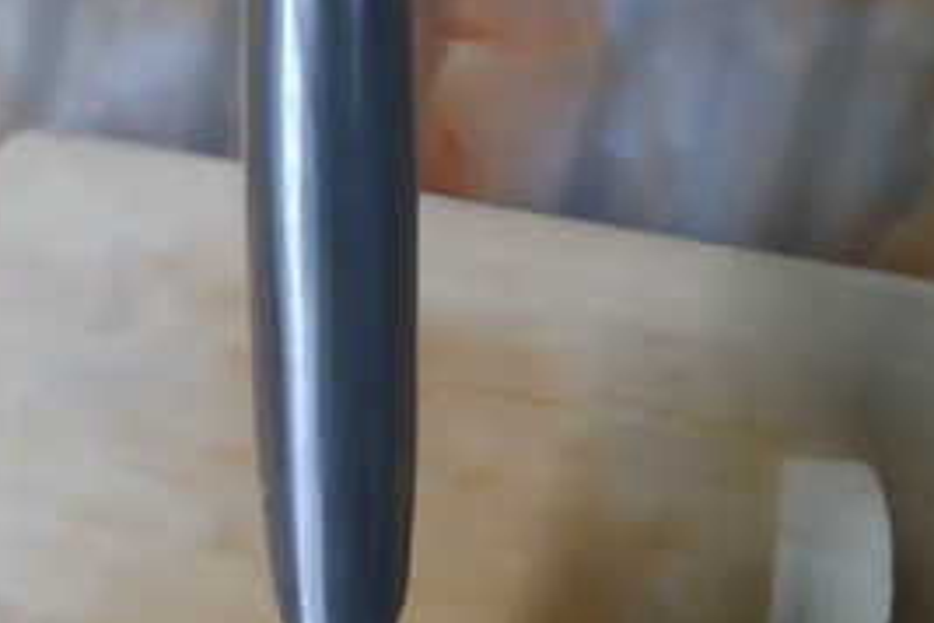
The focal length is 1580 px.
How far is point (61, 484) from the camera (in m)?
0.324
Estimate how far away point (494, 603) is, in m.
0.310
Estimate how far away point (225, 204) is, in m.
0.315
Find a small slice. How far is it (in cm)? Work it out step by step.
Location: (834, 519)
Edge pixels: (779, 546), (890, 557)
Size in pixels = √((890 - 779)² + (557 - 546)²) = 112 px
Real size ≈ 1.9 cm
Depth = focal length × real size / size in pixels = 1580 × 1.9 / 112 = 26.8 cm
